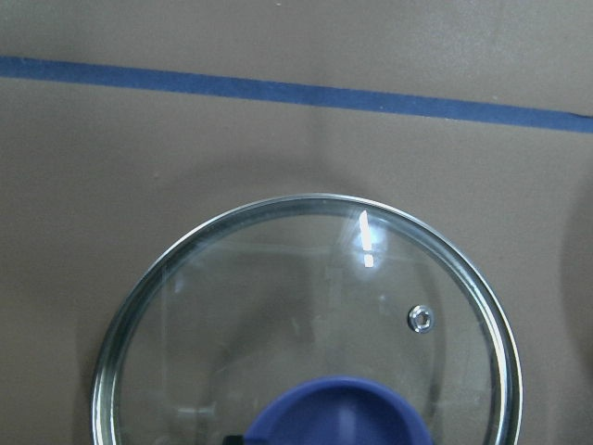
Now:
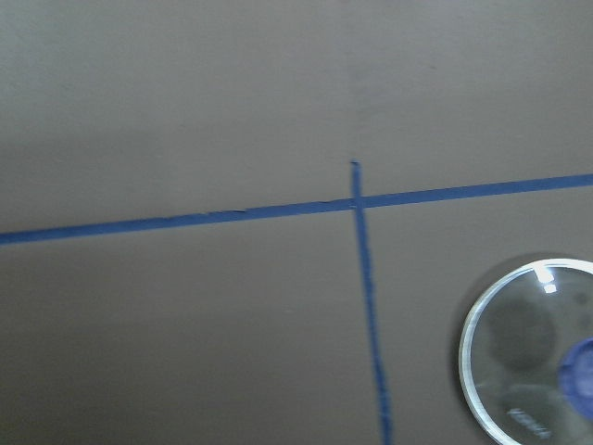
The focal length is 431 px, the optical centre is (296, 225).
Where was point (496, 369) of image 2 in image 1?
[155, 403]
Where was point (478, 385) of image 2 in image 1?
[118, 426]
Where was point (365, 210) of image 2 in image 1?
out of view
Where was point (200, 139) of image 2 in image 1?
out of view
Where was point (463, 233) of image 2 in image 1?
[143, 150]
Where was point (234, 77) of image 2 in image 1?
out of view
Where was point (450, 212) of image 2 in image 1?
[126, 109]
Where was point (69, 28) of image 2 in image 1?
out of view
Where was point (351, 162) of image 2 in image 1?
out of view
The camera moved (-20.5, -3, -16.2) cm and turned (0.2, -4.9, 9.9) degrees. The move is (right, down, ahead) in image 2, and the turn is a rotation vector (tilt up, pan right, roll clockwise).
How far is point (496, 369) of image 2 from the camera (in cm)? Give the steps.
Match in image 1: (155, 403)
Lens distortion: small
Corrected for the turn = (155, 403) rotated by (-0.2, 4.9, -9.9) degrees = (226, 419)
Parallax in x = 226 − 496 = -270 px
Pixels from centre = 226 − 296 = -70 px
Depth = (focal length × move right − pixels from centre × move ahead) ÷ parallax = (431 × (-20.5) − (-70) × (-16.2)) ÷ (-270) = (-8835.5 − 1134) ÷ (-270) = -9969.5 ÷ (-270) = 36.9 cm
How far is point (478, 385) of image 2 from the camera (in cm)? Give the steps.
Match in image 1: (118, 426)
Lens distortion: small
Corrected for the turn = (118, 426) rotated by (-0.2, 4.9, -9.9) degrees = (195, 446)
Parallax in x = 195 − 478 = -283 px
Pixels from centre = 195 − 296 = -101 px
Depth = (focal length × move right − pixels from centre × move ahead) ÷ parallax = (431 × (-20.5) − (-101) × (-16.2)) ÷ (-283) = (-8835.5 − 1636.2) ÷ (-283) = -10471.7 ÷ (-283) = 37.0 cm
